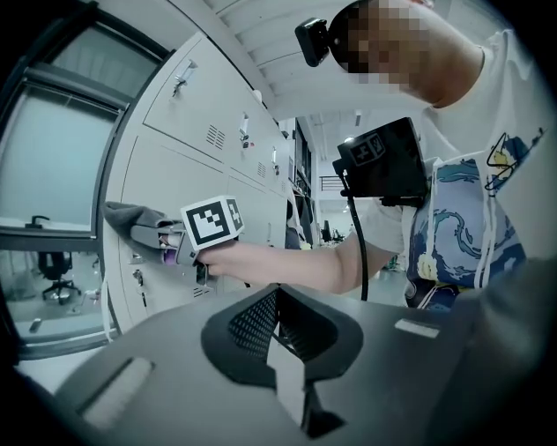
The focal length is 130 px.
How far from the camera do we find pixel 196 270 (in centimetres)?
19.8

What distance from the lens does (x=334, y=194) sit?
5.345 m

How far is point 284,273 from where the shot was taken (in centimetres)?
22.6

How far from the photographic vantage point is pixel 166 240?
0.172 metres

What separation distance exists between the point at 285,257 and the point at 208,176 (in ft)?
1.026

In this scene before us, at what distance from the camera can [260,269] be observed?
0.730ft

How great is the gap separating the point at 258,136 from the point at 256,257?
1.900 ft

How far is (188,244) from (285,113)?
75.12 inches

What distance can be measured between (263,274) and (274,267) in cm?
2.3

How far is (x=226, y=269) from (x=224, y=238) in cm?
6.5

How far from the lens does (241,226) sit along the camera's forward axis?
0.235 metres

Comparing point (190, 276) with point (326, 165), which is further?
point (326, 165)

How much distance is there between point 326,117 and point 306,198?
386.2 centimetres

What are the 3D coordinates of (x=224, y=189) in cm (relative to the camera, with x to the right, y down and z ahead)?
(-17.6, -10.7, 40.7)

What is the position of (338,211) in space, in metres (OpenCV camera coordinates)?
(2.520, -0.494, 5.259)

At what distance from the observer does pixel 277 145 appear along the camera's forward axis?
2.432 ft

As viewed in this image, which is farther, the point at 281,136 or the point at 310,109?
the point at 310,109

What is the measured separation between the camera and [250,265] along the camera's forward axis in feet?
0.720

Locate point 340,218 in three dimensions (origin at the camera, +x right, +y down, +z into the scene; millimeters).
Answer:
(2576, -197, 5217)

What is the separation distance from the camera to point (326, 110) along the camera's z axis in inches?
49.34

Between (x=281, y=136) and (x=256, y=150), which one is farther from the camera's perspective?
(x=281, y=136)

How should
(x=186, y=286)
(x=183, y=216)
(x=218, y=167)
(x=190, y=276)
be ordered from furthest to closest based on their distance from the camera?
(x=218, y=167)
(x=186, y=286)
(x=190, y=276)
(x=183, y=216)

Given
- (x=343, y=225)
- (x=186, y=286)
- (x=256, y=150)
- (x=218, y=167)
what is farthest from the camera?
(x=343, y=225)
